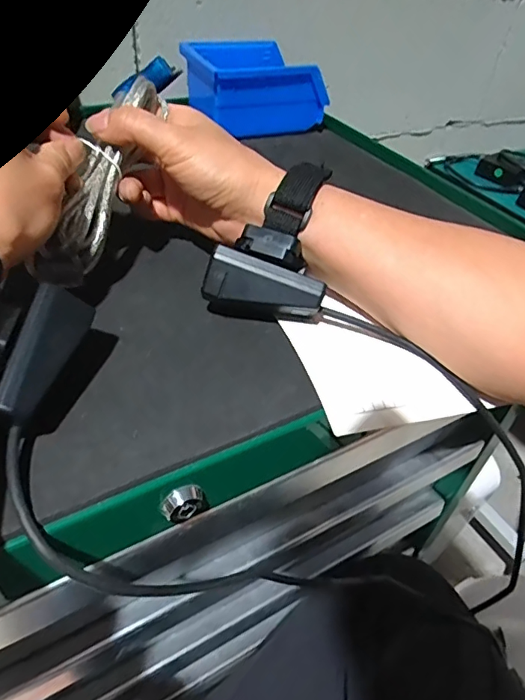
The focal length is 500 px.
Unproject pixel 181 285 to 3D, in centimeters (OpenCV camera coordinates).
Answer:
(-5.6, -4.5, 34.4)

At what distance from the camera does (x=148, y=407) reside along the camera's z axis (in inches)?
10.01

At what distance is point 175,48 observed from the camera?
560 millimetres

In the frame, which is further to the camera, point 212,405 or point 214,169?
point 214,169

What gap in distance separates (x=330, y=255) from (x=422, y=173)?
0.258 meters

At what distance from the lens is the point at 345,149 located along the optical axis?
1.784ft

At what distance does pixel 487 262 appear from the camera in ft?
0.894

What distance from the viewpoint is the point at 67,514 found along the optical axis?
8.30 inches

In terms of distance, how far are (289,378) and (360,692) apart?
0.277m

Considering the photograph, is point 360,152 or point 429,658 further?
point 360,152

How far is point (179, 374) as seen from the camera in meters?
0.275

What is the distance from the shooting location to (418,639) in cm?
39.5

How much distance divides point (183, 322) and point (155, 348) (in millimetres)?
28

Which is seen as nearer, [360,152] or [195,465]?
[195,465]

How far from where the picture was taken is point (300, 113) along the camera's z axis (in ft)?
1.842

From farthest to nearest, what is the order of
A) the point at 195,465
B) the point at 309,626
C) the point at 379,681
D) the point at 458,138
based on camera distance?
the point at 458,138 > the point at 309,626 > the point at 379,681 > the point at 195,465

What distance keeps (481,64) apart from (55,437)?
97.2 centimetres

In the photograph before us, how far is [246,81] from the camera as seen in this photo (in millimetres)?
503

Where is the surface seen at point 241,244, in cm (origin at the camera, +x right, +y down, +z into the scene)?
(-1.2, -6.3, 29.6)

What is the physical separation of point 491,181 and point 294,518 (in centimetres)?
71.5

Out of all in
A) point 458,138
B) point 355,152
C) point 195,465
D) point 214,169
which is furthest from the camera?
point 458,138

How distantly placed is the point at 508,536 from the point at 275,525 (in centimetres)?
89.1

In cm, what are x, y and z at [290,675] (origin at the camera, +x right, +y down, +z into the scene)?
(2.3, 26.9, 41.2)
